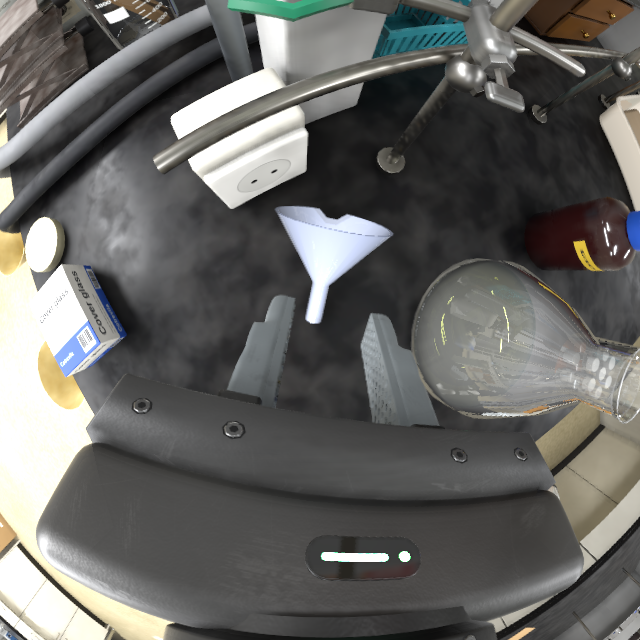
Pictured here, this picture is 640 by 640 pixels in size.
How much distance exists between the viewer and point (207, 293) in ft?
1.003

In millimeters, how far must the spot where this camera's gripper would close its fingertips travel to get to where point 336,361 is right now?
176

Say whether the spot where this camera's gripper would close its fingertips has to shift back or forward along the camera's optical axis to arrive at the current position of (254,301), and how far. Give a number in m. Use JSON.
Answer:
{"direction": "forward", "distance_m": 0.157}

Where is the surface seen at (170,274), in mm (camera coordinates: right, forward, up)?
(-162, 301, 49)

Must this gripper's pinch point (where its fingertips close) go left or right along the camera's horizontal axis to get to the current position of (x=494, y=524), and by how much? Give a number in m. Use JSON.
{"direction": "right", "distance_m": 0.030}

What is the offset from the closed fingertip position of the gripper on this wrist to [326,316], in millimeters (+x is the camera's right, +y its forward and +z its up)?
(2, 163, 5)

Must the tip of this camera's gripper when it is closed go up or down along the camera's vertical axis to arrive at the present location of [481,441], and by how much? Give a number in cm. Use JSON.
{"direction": "down", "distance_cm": 3.0}

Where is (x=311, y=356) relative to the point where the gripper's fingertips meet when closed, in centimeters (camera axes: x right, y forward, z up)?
(-1.4, 16.8, -3.7)

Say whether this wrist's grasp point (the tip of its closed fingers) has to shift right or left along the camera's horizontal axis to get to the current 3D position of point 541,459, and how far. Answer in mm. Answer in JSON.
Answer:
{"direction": "right", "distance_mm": 55}

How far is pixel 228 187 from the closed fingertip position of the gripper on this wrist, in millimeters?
149

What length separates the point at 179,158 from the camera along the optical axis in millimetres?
123

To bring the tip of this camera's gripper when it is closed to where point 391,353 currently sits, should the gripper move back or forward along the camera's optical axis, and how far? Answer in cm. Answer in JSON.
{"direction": "back", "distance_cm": 3.5}

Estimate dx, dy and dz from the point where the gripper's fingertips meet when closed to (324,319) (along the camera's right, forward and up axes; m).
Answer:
(0.000, 0.164, 0.002)

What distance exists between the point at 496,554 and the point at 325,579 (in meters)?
0.033

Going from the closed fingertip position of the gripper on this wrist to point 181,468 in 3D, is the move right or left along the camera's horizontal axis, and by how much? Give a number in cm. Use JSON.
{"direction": "left", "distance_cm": 3.0}

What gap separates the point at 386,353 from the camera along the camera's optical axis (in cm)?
11.9

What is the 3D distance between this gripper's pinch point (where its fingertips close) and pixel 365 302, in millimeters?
171

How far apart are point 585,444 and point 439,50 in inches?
85.55

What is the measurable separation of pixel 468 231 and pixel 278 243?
0.215m

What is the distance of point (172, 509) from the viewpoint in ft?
0.125
